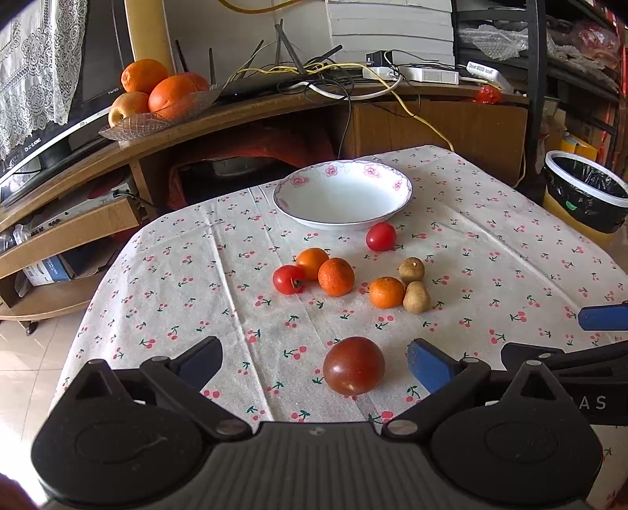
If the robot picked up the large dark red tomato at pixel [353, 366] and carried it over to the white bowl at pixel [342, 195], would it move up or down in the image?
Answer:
up
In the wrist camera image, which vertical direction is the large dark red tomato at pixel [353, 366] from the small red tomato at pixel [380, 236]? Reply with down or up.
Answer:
down
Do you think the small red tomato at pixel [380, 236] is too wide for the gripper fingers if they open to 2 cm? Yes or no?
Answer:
yes
